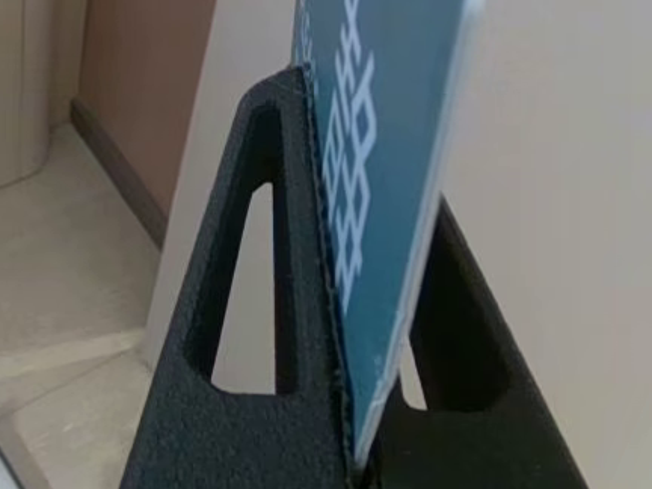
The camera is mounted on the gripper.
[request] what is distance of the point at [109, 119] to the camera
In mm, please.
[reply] 1110 millimeters
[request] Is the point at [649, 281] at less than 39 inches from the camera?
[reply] yes
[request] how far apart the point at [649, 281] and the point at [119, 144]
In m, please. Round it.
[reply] 0.75 meters
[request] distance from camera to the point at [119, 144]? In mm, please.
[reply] 1096 millimeters
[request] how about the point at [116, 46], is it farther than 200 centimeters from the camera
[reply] no
